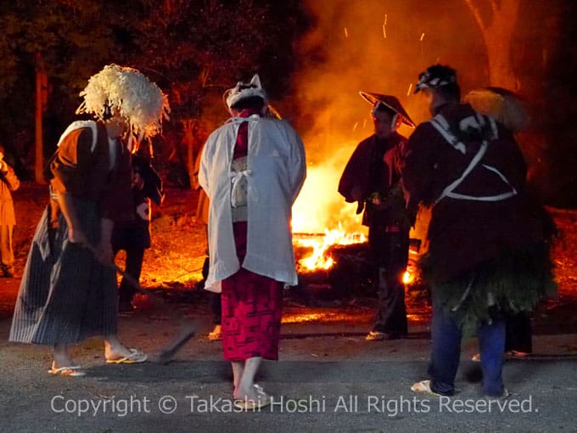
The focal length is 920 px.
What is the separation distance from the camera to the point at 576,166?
22.7 metres

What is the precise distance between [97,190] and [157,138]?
13251 mm

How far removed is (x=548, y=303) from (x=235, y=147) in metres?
5.21

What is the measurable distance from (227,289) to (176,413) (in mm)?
753

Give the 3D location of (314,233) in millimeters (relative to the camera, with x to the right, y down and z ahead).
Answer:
(334, 225, 11906)

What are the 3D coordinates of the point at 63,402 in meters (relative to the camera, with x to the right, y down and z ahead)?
(-1.29, 1.06, 5.29)

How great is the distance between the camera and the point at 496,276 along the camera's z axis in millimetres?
5113

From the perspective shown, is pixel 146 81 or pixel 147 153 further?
pixel 147 153

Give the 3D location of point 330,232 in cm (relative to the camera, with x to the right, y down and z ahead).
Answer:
(52, 19, 1145)

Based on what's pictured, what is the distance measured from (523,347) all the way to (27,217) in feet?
35.1

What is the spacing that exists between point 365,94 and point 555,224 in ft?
7.55

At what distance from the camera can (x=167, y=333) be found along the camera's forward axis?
299 inches

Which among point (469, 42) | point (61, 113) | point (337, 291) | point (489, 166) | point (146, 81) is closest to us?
point (489, 166)

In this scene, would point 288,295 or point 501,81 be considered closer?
point 288,295

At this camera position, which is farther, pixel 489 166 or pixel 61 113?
pixel 61 113

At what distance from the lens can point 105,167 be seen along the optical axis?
5.79m

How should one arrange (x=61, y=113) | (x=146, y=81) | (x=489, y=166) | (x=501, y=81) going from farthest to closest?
(x=61, y=113) > (x=501, y=81) > (x=146, y=81) > (x=489, y=166)

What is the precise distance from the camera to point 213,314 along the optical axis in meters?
7.26

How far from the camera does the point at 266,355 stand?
206 inches

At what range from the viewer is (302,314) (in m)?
9.05

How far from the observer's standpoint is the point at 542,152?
2255 centimetres

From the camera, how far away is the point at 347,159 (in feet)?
49.3

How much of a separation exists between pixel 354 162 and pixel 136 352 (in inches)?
88.5
